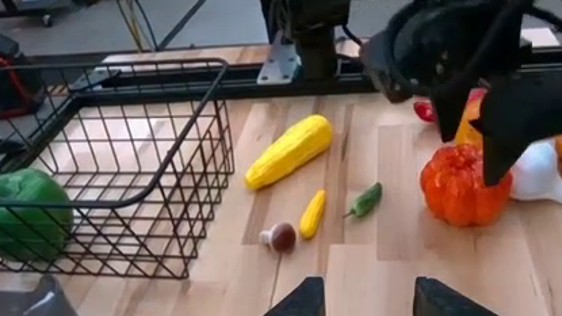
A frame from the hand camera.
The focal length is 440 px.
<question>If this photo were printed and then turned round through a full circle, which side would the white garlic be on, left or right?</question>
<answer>right</answer>
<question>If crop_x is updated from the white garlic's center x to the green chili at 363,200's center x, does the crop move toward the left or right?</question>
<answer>left</answer>
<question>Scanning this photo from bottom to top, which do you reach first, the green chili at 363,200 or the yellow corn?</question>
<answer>the green chili</answer>
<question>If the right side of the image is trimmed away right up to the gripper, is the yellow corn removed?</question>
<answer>no</answer>
